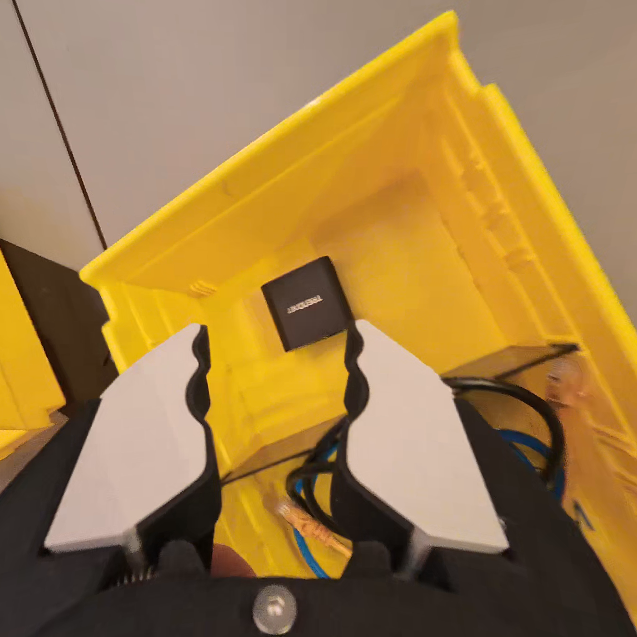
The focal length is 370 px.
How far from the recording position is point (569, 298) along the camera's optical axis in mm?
165

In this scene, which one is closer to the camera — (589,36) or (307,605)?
(307,605)

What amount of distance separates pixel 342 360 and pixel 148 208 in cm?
20.8

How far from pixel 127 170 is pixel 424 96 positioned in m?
0.246

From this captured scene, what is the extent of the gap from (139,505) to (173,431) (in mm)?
18

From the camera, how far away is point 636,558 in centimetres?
20.1

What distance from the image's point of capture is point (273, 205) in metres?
0.224

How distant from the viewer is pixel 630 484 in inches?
7.05

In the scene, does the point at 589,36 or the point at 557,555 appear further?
the point at 589,36

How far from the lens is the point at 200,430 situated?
3.00 inches

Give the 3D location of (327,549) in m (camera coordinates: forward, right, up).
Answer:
(0.260, 0.006, -0.175)

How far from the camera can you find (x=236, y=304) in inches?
11.19

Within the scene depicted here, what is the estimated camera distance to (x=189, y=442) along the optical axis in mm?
73

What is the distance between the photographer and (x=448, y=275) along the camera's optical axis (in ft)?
0.835

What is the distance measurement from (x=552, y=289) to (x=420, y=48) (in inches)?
4.51

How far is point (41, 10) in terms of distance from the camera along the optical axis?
0.338 metres

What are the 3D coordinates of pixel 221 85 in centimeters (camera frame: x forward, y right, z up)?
(29.9, -7.8, 17.9)

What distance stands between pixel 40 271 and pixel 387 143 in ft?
1.105

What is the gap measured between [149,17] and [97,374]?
30.7 cm

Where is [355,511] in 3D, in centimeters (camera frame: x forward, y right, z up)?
(6.8, 0.7, -3.7)
